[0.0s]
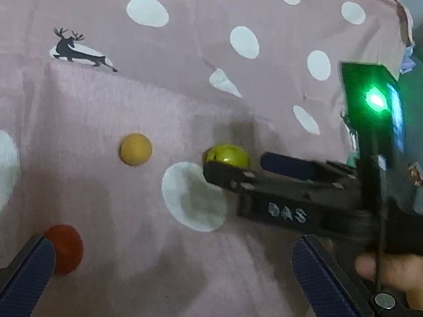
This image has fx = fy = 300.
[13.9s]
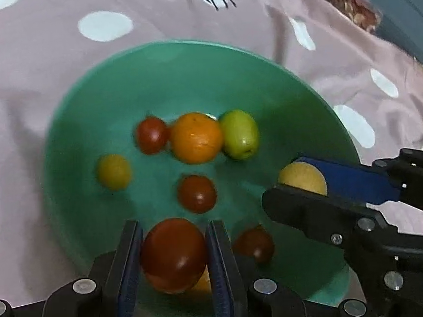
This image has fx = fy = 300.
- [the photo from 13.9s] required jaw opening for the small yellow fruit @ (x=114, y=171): 2.8 centimetres
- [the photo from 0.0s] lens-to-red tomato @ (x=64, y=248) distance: 15.8 centimetres
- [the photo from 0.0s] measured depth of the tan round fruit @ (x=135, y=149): 24.2 centimetres
